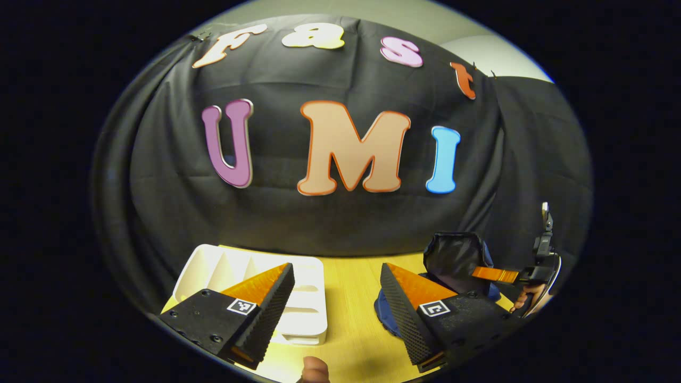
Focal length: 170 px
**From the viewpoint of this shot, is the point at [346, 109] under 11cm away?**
no

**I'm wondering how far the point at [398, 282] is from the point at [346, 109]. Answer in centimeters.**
Just about 27.2cm.

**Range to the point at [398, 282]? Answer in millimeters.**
Close to 98mm.

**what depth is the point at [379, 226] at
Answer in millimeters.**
322mm from the camera.

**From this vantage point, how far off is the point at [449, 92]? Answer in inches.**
About 9.6in from the camera.

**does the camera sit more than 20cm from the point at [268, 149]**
yes

